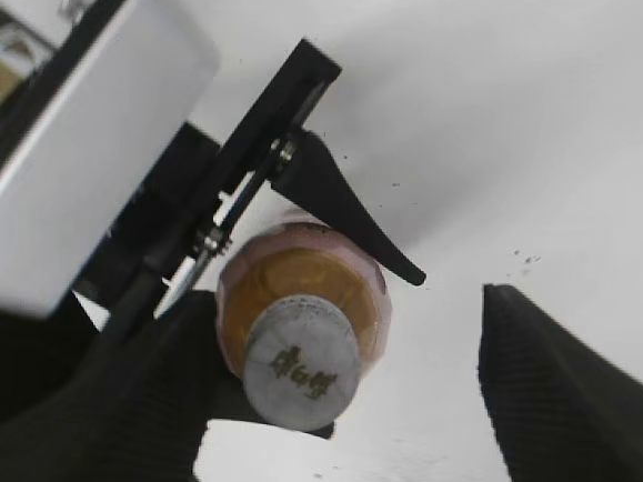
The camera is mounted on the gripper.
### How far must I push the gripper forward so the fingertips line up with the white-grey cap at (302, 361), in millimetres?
Approximately 8 millimetres

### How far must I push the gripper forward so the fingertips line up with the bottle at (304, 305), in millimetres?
Approximately 19 millimetres

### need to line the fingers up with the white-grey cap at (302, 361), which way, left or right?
Left

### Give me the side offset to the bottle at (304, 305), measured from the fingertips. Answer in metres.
0.012 metres to the left

